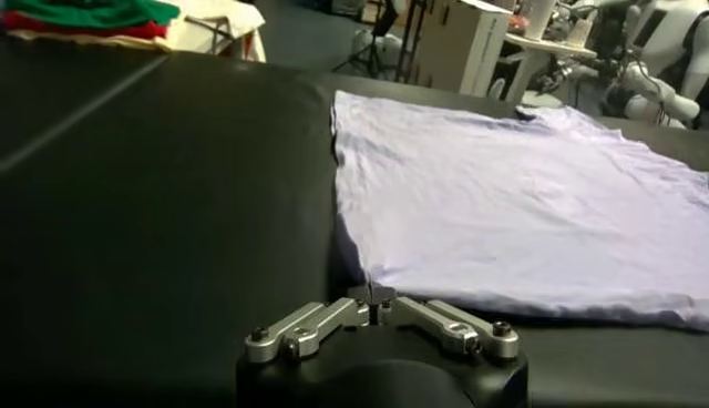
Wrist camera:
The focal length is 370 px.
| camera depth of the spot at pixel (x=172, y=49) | 0.620 metres |
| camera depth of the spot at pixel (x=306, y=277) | 0.263 metres |
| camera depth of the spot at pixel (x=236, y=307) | 0.232 metres |
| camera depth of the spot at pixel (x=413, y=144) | 0.464 metres |
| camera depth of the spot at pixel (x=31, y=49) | 0.532 metres |
